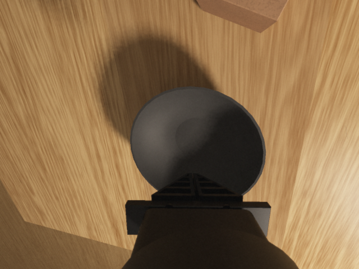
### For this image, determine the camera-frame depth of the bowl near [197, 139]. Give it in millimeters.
285

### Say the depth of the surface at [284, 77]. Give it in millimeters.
221

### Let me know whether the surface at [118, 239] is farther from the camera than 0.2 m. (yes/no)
Yes

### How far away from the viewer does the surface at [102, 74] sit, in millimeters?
285

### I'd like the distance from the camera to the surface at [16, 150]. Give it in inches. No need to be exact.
17

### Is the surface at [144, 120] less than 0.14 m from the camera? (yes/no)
No

